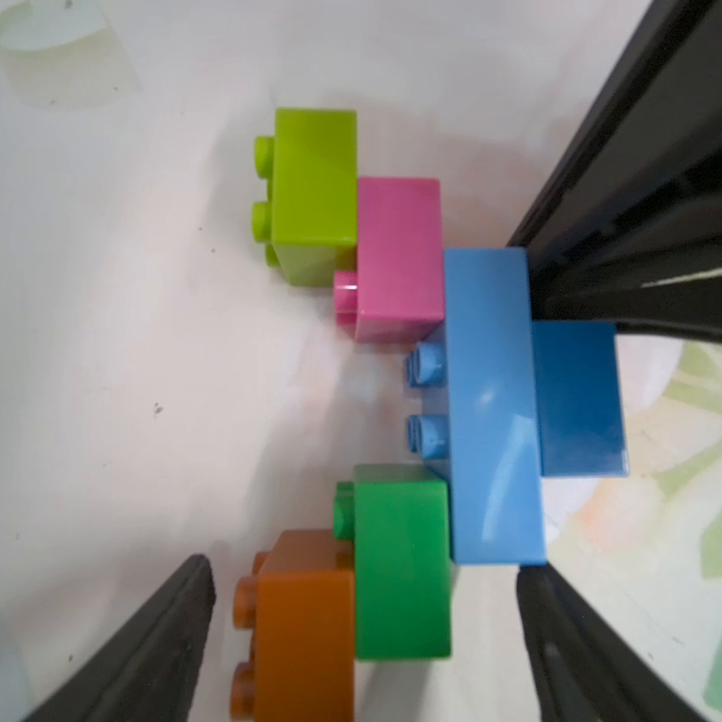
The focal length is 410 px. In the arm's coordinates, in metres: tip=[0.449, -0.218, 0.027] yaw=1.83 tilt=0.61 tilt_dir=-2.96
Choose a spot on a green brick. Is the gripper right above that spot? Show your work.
Green brick: pixel (401, 564)
Spot straight below the gripper: (369, 578)
Error right in the picture ≈ 0.006 m
Error up in the picture ≈ 0.006 m
Picture right, in the arm's axes = (cos(yaw), sin(yaw)) = (cos(1.83), sin(1.83)) = (-0.256, 0.967)
Picture up, in the arm's axes = (-sin(yaw), cos(yaw)) = (-0.967, -0.256)
Move = error right * picture right + error up * picture up = 0.006 * (-0.256, 0.967) + 0.006 * (-0.967, -0.256) = (-0.007, 0.004) m
Goal = tip + move = (0.449, -0.218) + (-0.007, 0.004) = (0.442, -0.214) m
Distance to move = sqrt((-0.007)^2 + 0.004^2) = 0.008 m
Lined up (within 0.02 m)? 0.008 < 0.02, so yes
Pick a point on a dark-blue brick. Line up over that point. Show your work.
Dark-blue brick: pixel (578, 401)
Spot straight below the gripper: (369, 578)
Error right in the picture ≈ 0.047 m
Error up in the picture ≈ 0.038 m
Picture right, in the arm's axes = (cos(yaw), sin(yaw)) = (cos(1.83), sin(1.83)) = (-0.256, 0.967)
Picture up, in the arm's axes = (-sin(yaw), cos(yaw)) = (-0.967, -0.256)
Move = error right * picture right + error up * picture up = 0.047 * (-0.256, 0.967) + 0.038 * (-0.967, -0.256) = (-0.049, 0.036) m
Goal = tip + move = (0.449, -0.218) + (-0.049, 0.036) = (0.400, -0.182) m
Distance to move = sqrt((-0.049)^2 + 0.036^2) = 0.061 m
Lined up already (within 0.02 m)? 0.061 >= 0.02, so no
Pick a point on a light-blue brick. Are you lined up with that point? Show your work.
Light-blue brick: pixel (491, 407)
Spot straight below the gripper: (369, 578)
Error right in the picture ≈ 0.027 m
Error up in the picture ≈ 0.037 m
Picture right, in the arm's axes = (cos(yaw), sin(yaw)) = (cos(1.83), sin(1.83)) = (-0.256, 0.967)
Picture up, in the arm's axes = (-sin(yaw), cos(yaw)) = (-0.967, -0.256)
Move = error right * picture right + error up * picture up = 0.027 * (-0.256, 0.967) + 0.037 * (-0.967, -0.256) = (-0.043, 0.017) m
Goal = tip + move = (0.449, -0.218) + (-0.043, 0.017) = (0.406, -0.201) m
Distance to move = sqrt((-0.043)^2 + 0.017^2) = 0.046 m
Lined up (within 0.02 m)? 0.046 >= 0.02, so no
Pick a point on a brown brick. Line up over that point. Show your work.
Brown brick: pixel (304, 624)
Spot straight below the gripper: (369, 578)
Error right in the picture ≈ -0.015 m
Error up in the picture ≈ -0.004 m
Picture right, in the arm's axes = (cos(yaw), sin(yaw)) = (cos(1.83), sin(1.83)) = (-0.256, 0.967)
Picture up, in the arm's axes = (-sin(yaw), cos(yaw)) = (-0.967, -0.256)
Move = error right * picture right + error up * picture up = -0.015 * (-0.256, 0.967) + (-0.004) * (-0.967, -0.256) = (0.008, -0.013) m
Goal = tip + move = (0.449, -0.218) + (0.008, -0.013) = (0.457, -0.231) m
Distance to move = sqrt(0.008^2 + (-0.013)^2) = 0.015 m
Lined up already (within 0.02 m)? 0.015 < 0.02, so yes
